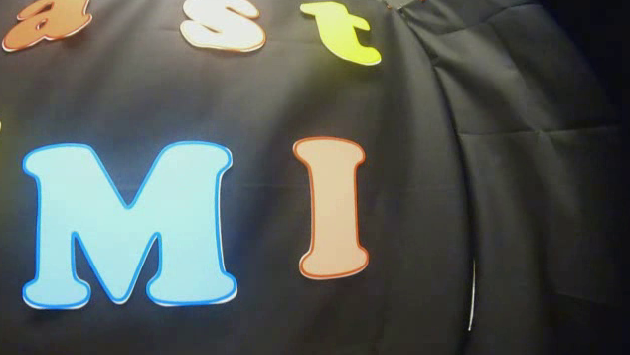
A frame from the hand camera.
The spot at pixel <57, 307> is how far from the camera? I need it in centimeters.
31.3 cm
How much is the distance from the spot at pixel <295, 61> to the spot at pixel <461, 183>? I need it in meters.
0.505 m
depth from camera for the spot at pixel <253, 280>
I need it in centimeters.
47.6 cm
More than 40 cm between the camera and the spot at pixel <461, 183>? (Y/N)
Y
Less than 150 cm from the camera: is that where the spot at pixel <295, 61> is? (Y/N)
Y
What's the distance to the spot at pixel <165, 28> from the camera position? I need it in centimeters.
54.8 cm
